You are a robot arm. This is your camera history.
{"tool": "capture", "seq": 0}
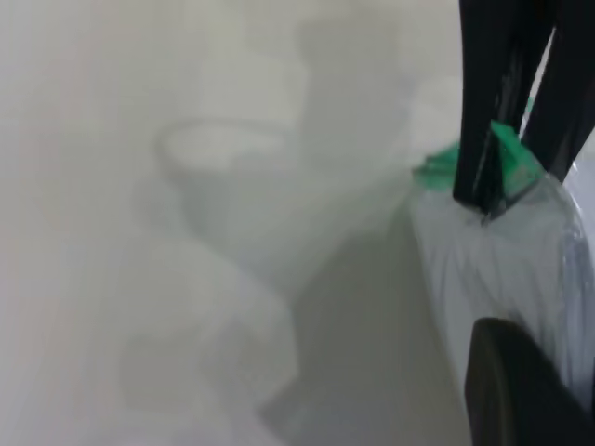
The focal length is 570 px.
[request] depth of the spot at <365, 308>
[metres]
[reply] ~0.27 metres
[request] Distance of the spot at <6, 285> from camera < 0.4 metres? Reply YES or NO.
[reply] YES
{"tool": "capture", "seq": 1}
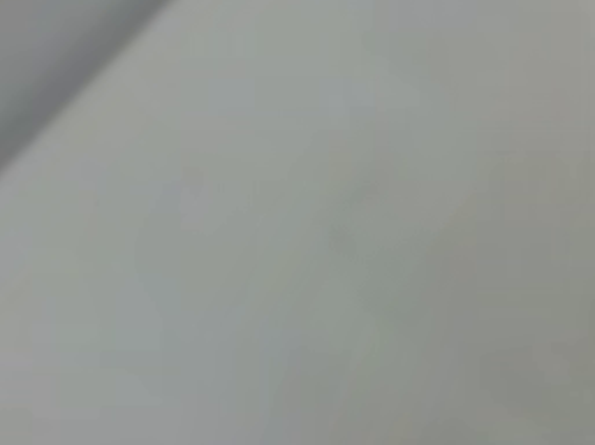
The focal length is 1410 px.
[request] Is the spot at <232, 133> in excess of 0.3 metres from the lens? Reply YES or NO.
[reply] YES
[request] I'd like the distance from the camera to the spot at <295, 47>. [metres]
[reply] ~0.60 metres
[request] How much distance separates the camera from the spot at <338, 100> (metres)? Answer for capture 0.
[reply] ~0.34 metres
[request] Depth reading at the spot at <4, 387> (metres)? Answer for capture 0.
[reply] ~0.23 metres
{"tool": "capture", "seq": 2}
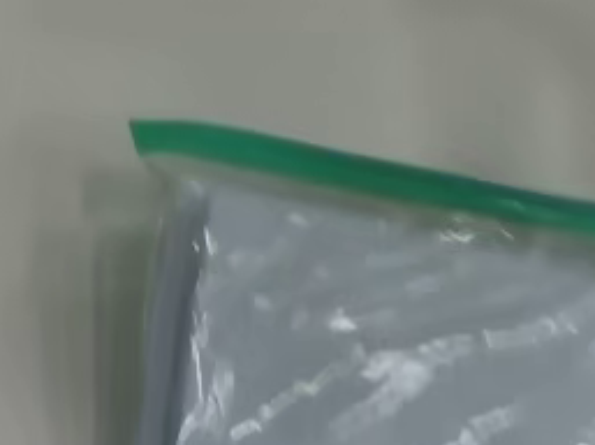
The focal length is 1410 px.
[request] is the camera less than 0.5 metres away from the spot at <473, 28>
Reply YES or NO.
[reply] YES
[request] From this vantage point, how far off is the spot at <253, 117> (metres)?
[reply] ~0.33 metres
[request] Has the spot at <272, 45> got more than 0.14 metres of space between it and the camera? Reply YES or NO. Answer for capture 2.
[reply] YES
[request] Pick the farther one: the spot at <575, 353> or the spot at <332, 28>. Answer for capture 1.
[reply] The spot at <332, 28>
